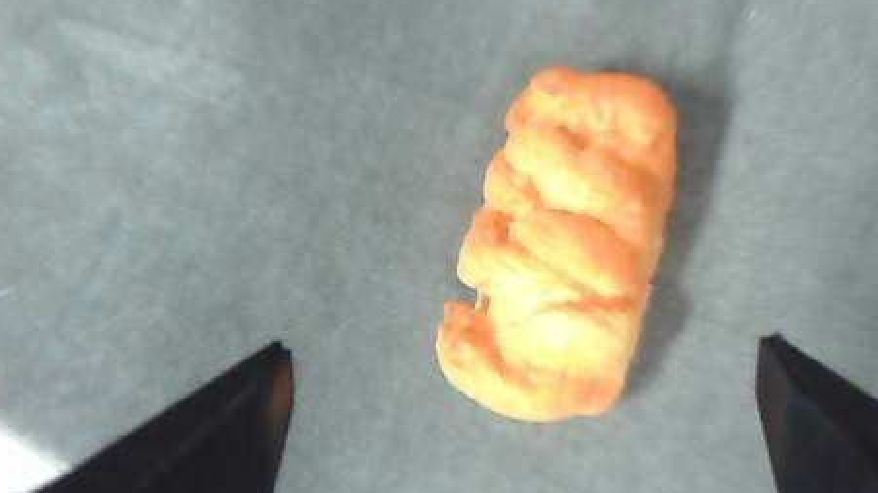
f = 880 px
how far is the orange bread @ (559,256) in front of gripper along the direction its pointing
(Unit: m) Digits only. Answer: 0.12
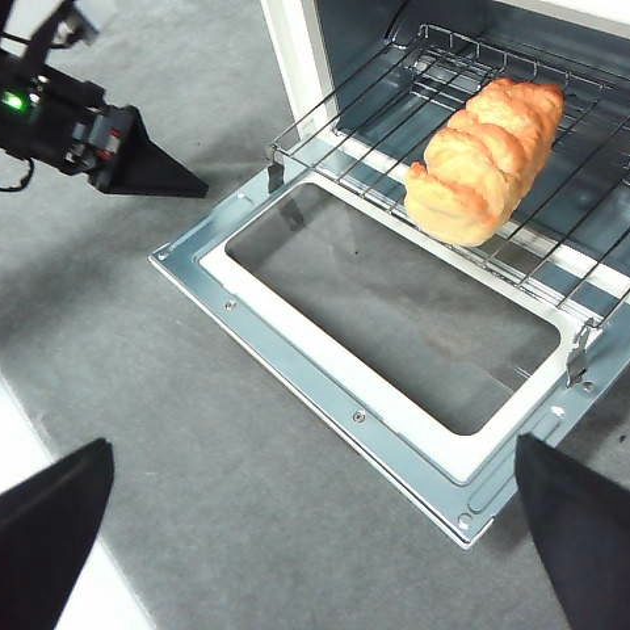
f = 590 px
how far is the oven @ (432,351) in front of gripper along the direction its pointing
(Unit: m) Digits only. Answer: 0.25
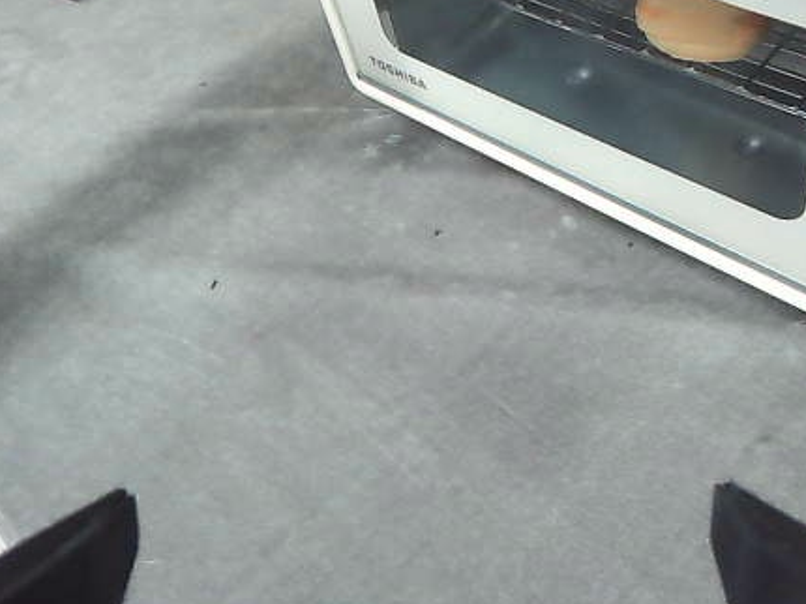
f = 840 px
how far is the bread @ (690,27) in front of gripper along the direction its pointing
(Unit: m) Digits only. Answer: 0.22
